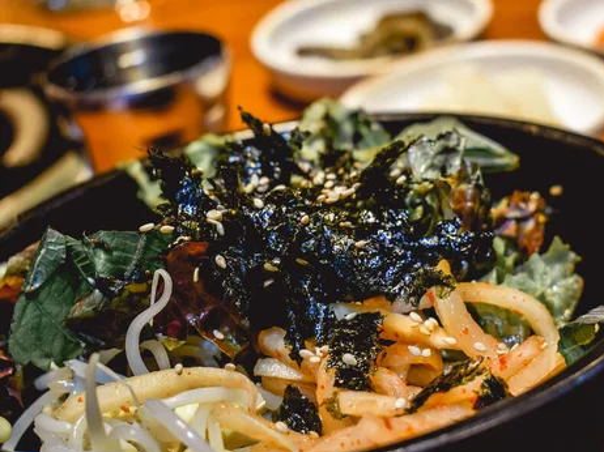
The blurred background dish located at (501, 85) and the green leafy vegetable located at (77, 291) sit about 21cm from each other.
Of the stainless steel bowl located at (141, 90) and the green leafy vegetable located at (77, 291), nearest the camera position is the green leafy vegetable.
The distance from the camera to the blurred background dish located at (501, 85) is 46cm.
